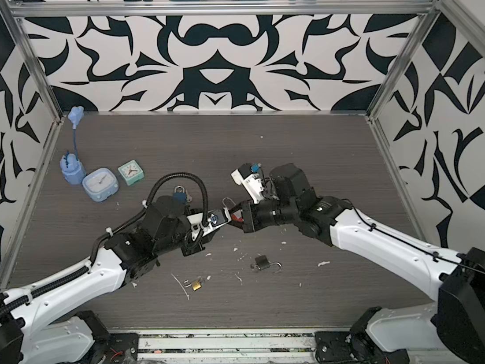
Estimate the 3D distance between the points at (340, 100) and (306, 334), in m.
0.819
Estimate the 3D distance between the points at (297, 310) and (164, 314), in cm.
32.7
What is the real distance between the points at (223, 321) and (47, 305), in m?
0.480
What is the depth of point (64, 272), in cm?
50.5
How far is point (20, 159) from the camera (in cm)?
103.2
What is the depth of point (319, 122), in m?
1.283
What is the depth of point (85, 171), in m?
1.063
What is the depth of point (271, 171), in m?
0.680
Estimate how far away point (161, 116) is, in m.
1.248
